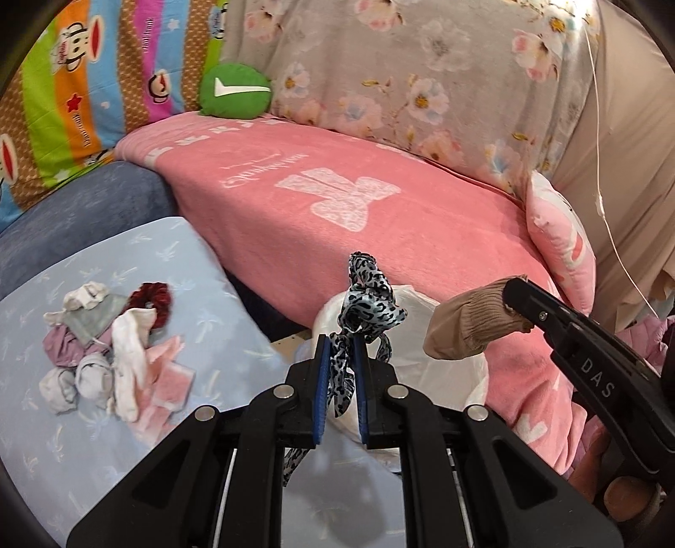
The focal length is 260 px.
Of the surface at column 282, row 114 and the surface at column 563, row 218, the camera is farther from the surface at column 282, row 114.
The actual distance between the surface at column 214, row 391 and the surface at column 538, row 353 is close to 48.5 cm.
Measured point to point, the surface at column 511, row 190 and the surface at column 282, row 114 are 103.4 cm apart.
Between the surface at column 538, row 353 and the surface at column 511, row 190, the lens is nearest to the surface at column 538, row 353.
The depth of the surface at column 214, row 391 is 23.7 cm.
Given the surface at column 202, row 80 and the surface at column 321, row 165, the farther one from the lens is the surface at column 202, row 80.
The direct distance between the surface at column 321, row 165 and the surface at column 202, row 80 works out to 84.5 cm.
